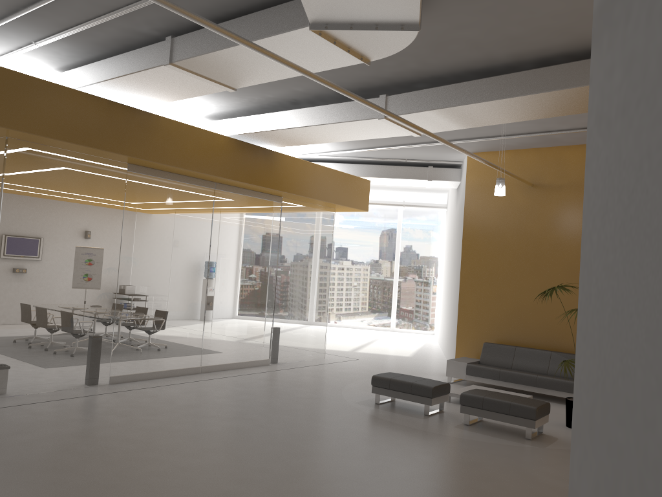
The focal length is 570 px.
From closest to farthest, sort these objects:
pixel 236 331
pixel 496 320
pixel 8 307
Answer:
pixel 8 307
pixel 236 331
pixel 496 320

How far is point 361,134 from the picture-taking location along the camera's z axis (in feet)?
29.1

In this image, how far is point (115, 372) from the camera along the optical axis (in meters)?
8.51

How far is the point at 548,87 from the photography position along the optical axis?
6.46m

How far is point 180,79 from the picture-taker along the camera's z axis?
7.08 meters

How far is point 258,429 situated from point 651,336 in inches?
196

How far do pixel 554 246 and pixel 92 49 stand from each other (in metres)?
8.24

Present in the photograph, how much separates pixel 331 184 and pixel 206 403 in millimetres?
5500

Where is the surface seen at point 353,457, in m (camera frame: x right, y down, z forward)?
(0.23, 2.13, 5.85)

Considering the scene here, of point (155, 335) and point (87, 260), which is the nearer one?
point (87, 260)

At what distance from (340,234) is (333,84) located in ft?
46.9

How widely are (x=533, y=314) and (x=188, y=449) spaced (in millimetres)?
7211

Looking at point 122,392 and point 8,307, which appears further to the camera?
point 122,392

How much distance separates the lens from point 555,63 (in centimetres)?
674

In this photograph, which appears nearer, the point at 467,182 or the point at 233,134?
the point at 233,134

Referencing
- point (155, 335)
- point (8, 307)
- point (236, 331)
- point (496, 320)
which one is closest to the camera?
point (8, 307)

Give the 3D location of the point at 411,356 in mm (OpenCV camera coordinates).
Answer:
(1941, 2596, 13828)

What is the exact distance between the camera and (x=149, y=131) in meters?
8.28

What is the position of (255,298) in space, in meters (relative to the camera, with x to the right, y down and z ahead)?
(-1.43, 0.93, 10.78)

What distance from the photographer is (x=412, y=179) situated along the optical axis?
42.7 ft

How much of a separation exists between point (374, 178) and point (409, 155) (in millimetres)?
1164

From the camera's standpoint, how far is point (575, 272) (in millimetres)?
10293

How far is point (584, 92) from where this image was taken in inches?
253
